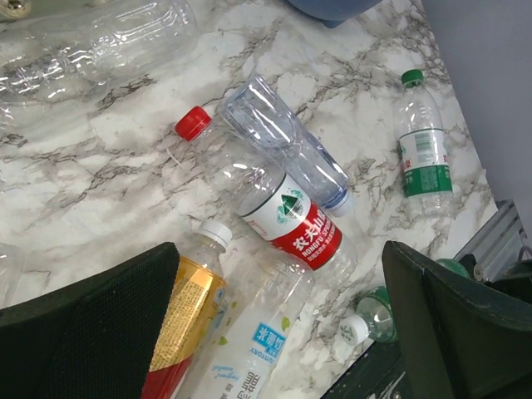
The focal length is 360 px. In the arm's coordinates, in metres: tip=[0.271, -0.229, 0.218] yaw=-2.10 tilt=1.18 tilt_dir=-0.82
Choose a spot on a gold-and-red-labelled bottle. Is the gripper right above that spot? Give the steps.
Gold-and-red-labelled bottle: at (199, 287)
Spot straight below the gripper: (149, 267)
Error right in the image ≈ 0.022 m
Error up in the image ≈ -0.017 m
Image right, in the arm's axes = (cos(yaw), sin(yaw)) = (cos(-2.10), sin(-2.10)) = (-0.505, -0.863)
Image up, in the arm's axes = (-sin(yaw), cos(yaw)) = (0.863, -0.505)
Move = error right * image right + error up * image up = 0.022 * (-0.505, -0.863) + (-0.017) * (0.863, -0.505) = (-0.026, -0.010) m
Target = tip + move = (0.271, -0.229) + (-0.026, -0.010) = (0.245, -0.239) m
Length of the move = sqrt((-0.026)^2 + (-0.010)^2) = 0.028 m
Lined up (within 0.02 m)? 0.028 >= 0.02, so no
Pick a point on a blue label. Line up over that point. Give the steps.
Blue label: at (268, 337)
Spot straight below the gripper: (149, 267)
Error right in the image ≈ 0.085 m
Error up in the image ≈ -0.059 m
Image right, in the arm's axes = (cos(yaw), sin(yaw)) = (cos(-2.10), sin(-2.10)) = (-0.505, -0.863)
Image up, in the arm's axes = (-sin(yaw), cos(yaw)) = (0.863, -0.505)
Move = error right * image right + error up * image up = 0.085 * (-0.505, -0.863) + (-0.059) * (0.863, -0.505) = (-0.094, -0.044) m
Target = tip + move = (0.271, -0.229) + (-0.094, -0.044) = (0.177, -0.273) m
Length of the move = sqrt((-0.094)^2 + (-0.044)^2) = 0.104 m
Lined up to begin with (within 0.02 m)? 0.104 >= 0.02, so no
